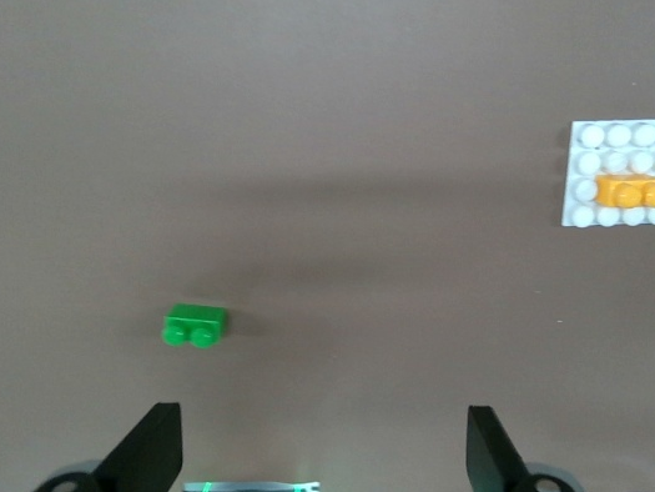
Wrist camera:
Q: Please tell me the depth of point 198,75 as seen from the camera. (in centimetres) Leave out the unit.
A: 53.0
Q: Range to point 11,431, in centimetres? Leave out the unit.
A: 68.9
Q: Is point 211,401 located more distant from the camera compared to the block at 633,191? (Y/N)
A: Y
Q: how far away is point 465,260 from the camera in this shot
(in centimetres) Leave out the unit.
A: 59.8
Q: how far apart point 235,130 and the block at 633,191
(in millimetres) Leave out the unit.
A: 454
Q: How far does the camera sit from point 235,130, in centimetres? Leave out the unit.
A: 54.9
